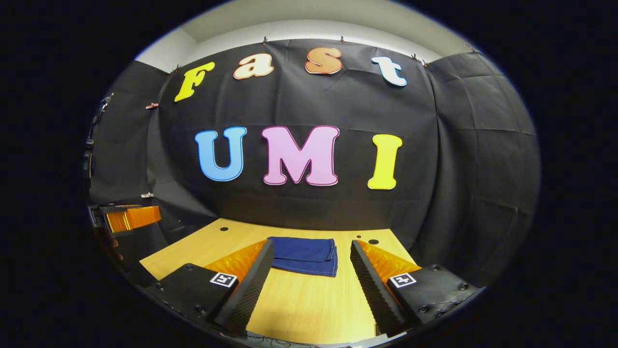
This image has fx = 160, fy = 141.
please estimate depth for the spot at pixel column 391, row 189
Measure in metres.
The camera is 0.731 m from the spot at pixel column 391, row 189.
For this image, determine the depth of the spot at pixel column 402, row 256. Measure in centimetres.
The spot at pixel column 402, row 256 sits about 51.1 cm away.
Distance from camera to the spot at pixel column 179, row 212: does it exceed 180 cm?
Nope.
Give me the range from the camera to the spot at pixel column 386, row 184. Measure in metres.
0.729 m or so.
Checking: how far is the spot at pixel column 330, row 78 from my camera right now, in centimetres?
The depth is 64.9 cm.
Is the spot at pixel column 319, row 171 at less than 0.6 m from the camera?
Nope.
